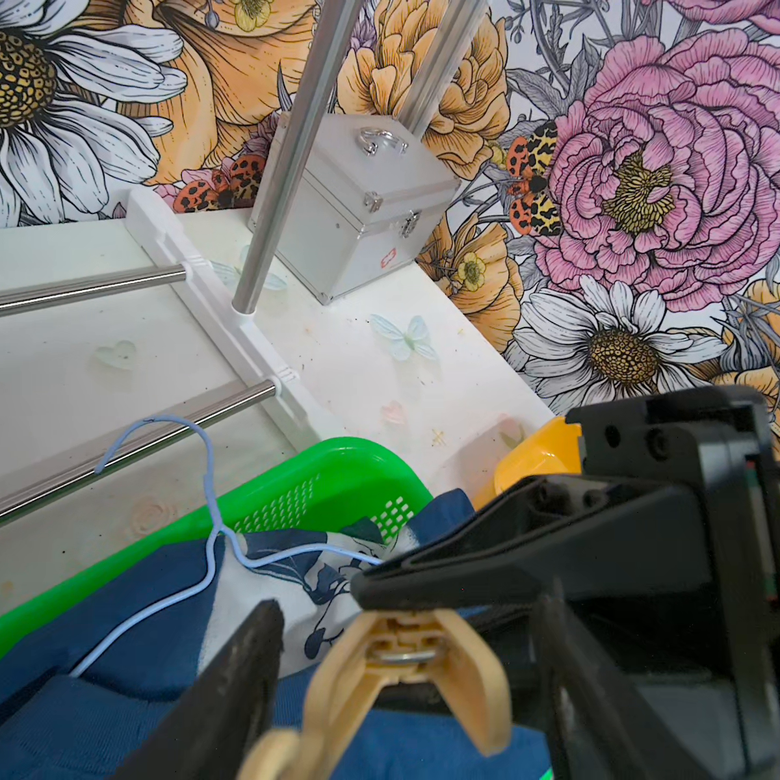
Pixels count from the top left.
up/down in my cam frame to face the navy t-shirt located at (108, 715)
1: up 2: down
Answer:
2
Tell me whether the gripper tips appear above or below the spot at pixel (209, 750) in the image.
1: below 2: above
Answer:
2
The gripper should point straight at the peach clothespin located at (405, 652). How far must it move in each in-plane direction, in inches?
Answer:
0.1 inches to the left, 0.3 inches down
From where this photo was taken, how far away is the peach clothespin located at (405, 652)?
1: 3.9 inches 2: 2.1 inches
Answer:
1
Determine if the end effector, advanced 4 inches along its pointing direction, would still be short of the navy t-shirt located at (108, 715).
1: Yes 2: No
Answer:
2
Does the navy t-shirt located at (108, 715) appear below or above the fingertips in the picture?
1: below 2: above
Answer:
1
